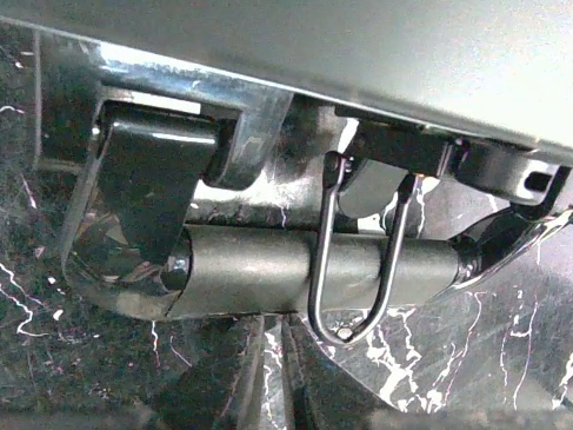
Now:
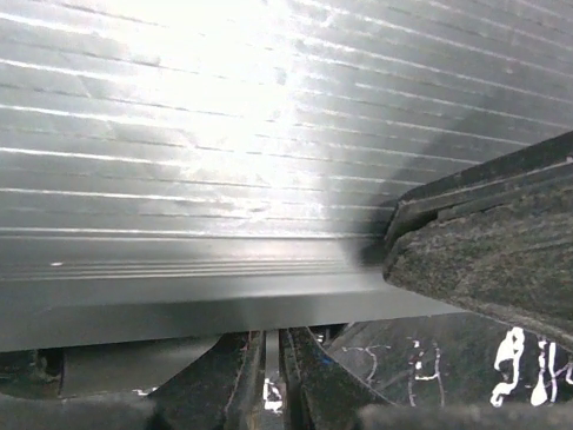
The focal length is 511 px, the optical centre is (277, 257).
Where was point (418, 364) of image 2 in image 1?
[515, 318]
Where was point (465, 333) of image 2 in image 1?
[562, 288]
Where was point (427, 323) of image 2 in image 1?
[533, 271]
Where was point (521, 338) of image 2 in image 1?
out of view
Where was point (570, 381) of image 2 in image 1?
out of view
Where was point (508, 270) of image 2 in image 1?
out of view
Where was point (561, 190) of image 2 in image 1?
out of view
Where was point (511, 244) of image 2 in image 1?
out of view
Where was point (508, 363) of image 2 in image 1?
out of view
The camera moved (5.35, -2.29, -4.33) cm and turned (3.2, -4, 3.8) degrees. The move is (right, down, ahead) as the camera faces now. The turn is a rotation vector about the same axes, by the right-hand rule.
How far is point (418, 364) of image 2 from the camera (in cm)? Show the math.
In image 1: (515, 318)
Lens distortion: small
Corrected for the turn = (515, 318) rotated by (-3.2, 4, -3.8) degrees = (567, 332)
Parallax in x = 567 - 418 = 149 px
Pixels from centre = 567 - 277 = 290 px
Depth = (focal length * move right - pixels from centre * move ahead) / parallax = (511 * 5.35 - 290 * (-4.33)) / 149 = (2733.85 - (-1255.7)) / 149 = 3989.55 / 149 = 26.8 cm
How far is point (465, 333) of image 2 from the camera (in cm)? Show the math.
In image 1: (562, 288)
Lens distortion: small
Corrected for the turn = (562, 288) rotated by (-3.2, 4, -3.8) degrees = (615, 298)
Parallax in x = 615 - 465 = 150 px
Pixels from centre = 615 - 277 = 338 px
Depth = (focal length * move right - pixels from centre * move ahead) / parallax = (511 * 5.35 - 338 * (-4.33)) / 150 = (2733.85 - (-1463.54)) / 150 = 4197.39 / 150 = 28.0 cm
